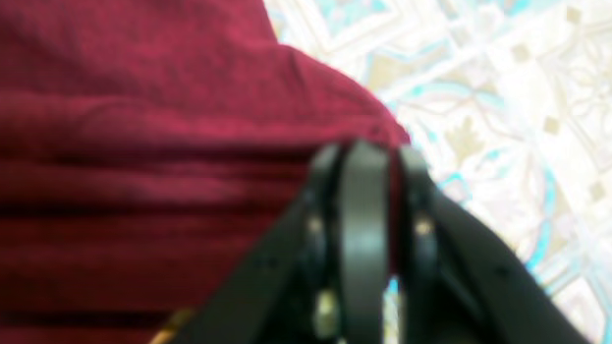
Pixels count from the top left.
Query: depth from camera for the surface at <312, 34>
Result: About 20.5 cm
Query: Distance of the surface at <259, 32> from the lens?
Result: About 18.5 cm
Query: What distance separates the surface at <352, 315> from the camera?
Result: About 9.7 cm
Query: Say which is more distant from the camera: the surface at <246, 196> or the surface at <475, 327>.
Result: The surface at <246, 196>
